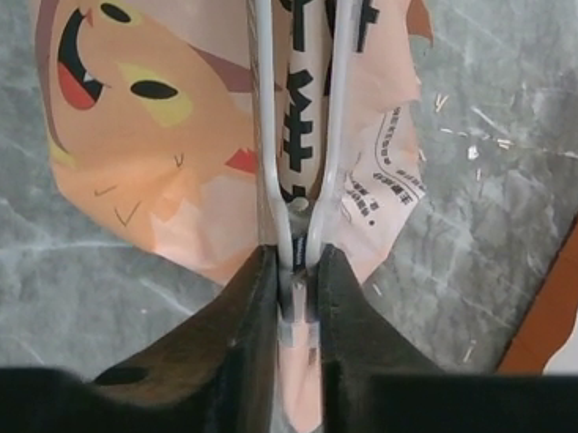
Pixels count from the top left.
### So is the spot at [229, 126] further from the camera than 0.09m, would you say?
Yes

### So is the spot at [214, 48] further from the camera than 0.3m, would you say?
No

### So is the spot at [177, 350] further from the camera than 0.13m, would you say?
No

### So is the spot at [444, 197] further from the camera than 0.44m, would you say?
No

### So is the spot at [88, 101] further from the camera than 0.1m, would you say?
Yes

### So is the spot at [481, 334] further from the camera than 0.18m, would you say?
Yes

